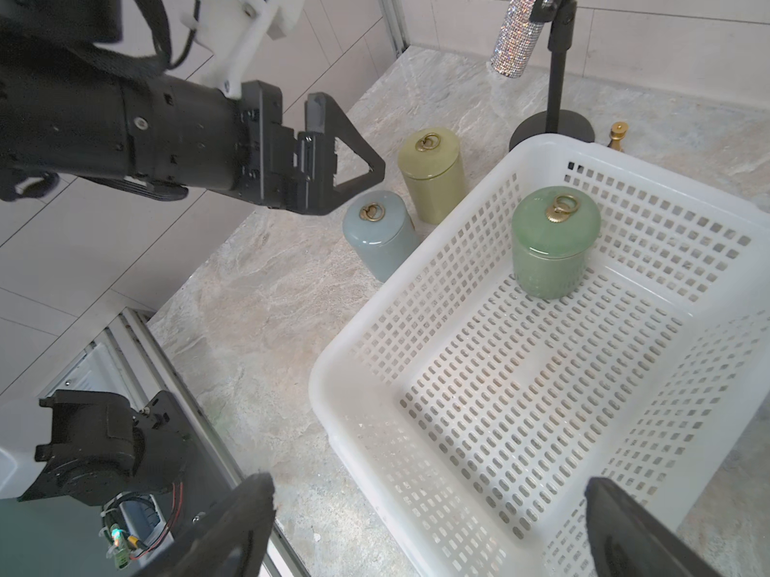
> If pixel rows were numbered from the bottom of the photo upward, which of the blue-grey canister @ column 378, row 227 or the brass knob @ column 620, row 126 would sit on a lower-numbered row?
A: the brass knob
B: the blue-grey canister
B
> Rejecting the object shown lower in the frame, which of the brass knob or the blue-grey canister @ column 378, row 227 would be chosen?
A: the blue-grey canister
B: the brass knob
B
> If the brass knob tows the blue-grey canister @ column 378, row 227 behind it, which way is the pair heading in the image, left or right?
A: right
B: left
A
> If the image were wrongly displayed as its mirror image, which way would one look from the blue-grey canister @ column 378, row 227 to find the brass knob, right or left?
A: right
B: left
B
